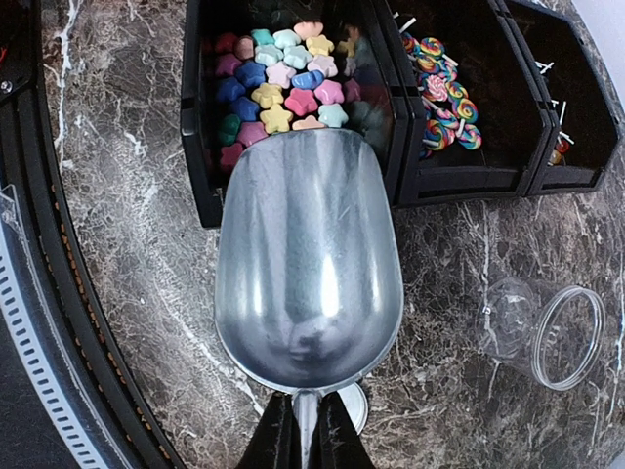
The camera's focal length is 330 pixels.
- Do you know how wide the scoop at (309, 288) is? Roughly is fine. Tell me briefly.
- To fit around the scoop at (309, 288), the fingers should spread 6 centimetres.
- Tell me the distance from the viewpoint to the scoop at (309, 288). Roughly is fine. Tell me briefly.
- Seen from the camera, the scoop at (309, 288) lies at a depth of 10 centimetres.
